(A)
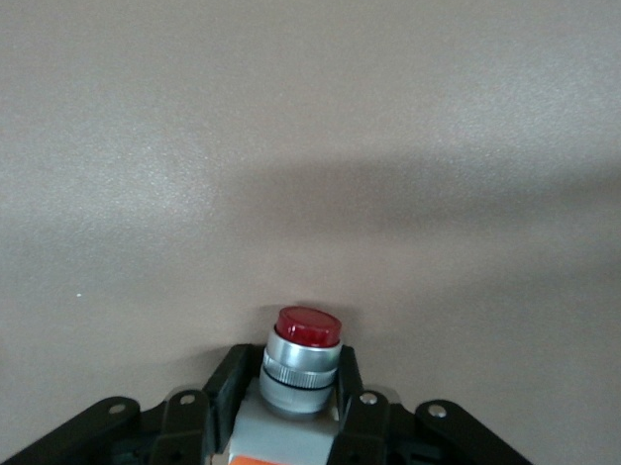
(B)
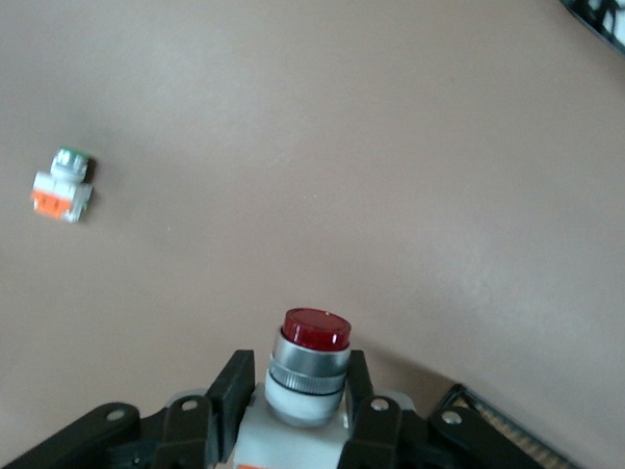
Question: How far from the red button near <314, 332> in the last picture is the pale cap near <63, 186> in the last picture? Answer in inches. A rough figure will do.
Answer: 13 inches.

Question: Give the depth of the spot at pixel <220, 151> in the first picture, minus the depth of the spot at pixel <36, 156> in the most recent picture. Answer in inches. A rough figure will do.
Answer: -10 inches.

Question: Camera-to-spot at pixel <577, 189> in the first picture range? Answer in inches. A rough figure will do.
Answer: 6 inches.

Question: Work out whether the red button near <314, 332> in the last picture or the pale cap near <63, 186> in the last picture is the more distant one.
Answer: The pale cap.

